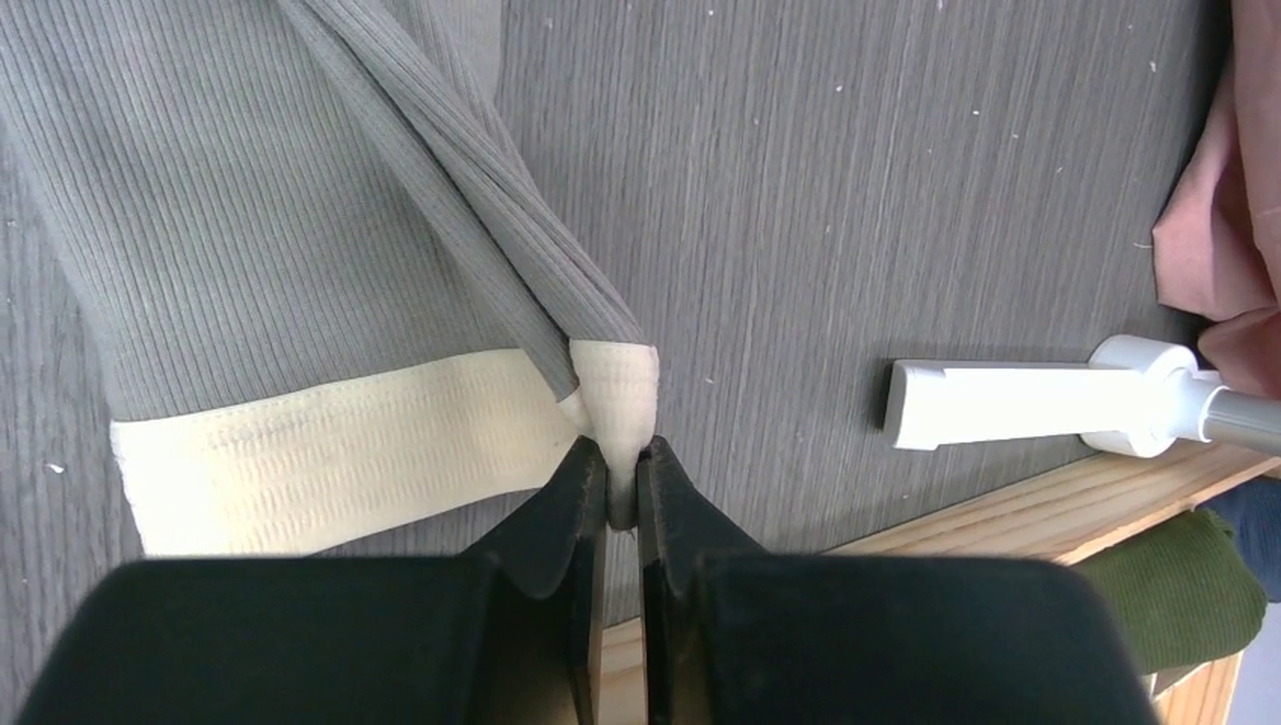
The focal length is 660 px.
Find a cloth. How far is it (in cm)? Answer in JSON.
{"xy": [370, 339], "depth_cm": 14.8}
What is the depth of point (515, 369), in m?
0.164
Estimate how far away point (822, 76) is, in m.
0.204
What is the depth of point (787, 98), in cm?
19.9
